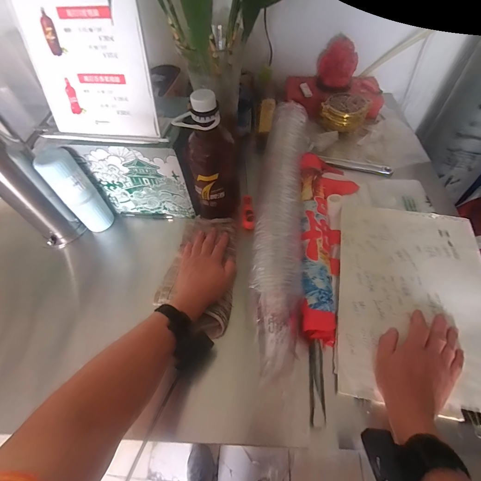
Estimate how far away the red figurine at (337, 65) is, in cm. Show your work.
Edges: (337, 34), (337, 89)
Physical size ≈ 16.6 cm
Apparent size = 89 − 34 = 55 px
Focal length ≈ 270 px
Distance from the camera = focal length × physical size / apparent size = 270 × 16.6 / 55 = 81.5 cm
